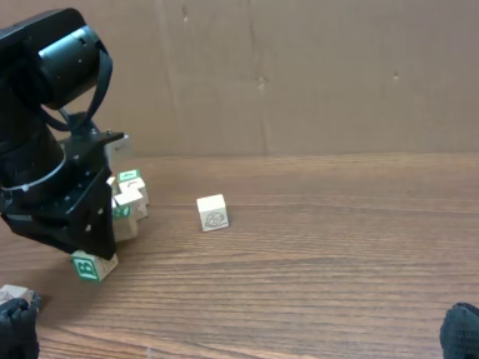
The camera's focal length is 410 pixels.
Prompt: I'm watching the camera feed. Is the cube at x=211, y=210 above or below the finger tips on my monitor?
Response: Above.

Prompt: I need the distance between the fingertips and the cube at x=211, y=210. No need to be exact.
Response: 37 centimeters.

